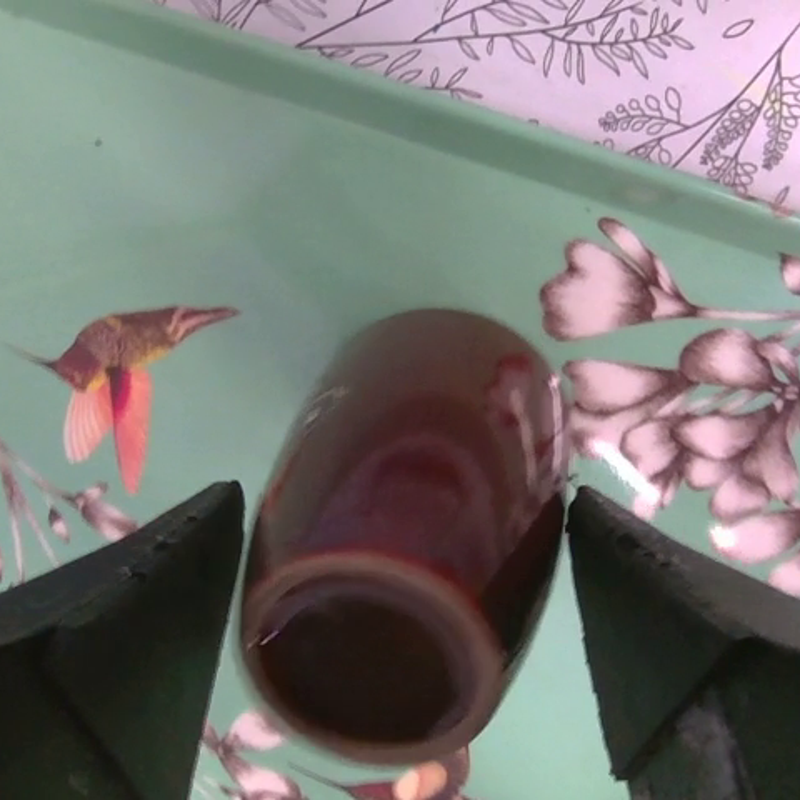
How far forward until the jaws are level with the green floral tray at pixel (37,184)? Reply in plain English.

7.7 centimetres or so.

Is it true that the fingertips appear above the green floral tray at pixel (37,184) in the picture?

No.

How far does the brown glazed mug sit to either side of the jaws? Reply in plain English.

Just about 0.2 centimetres right.

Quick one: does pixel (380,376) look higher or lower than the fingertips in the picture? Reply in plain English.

In the picture, pixel (380,376) appears higher than the fingertips.

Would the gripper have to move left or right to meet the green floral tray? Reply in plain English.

Left, as far as I can tell.

